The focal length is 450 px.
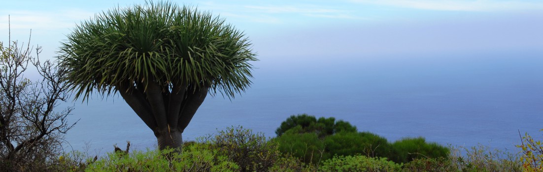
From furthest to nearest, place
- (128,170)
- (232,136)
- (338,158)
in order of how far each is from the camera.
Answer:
(338,158) > (232,136) > (128,170)

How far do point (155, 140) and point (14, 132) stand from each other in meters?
3.39

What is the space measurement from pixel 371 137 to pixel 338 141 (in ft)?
3.54

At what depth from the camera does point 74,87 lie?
34.6 feet

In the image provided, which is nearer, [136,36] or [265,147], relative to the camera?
[265,147]

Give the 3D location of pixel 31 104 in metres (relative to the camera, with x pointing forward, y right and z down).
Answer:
(9.23, -4.88, 0.38)

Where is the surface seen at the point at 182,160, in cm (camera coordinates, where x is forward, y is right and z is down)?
(544, -107, 90)

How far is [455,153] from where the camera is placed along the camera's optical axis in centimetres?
1034

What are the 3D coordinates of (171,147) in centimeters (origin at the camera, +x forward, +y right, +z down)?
(1106, -245, 151)

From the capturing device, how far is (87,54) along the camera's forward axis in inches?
421

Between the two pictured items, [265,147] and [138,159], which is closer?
[138,159]

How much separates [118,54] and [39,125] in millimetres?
2187

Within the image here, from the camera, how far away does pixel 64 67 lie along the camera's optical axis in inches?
412

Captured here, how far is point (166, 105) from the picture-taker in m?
11.4

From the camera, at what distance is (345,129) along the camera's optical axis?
55.2ft

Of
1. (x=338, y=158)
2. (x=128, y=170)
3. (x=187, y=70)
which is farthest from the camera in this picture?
(x=338, y=158)

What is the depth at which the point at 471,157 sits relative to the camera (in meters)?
9.91

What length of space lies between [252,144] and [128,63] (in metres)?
3.61

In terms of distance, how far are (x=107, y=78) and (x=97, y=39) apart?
987 millimetres

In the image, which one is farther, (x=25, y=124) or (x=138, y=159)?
(x=25, y=124)

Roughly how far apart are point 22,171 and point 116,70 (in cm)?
307

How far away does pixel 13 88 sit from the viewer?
8992 mm

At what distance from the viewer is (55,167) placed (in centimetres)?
887
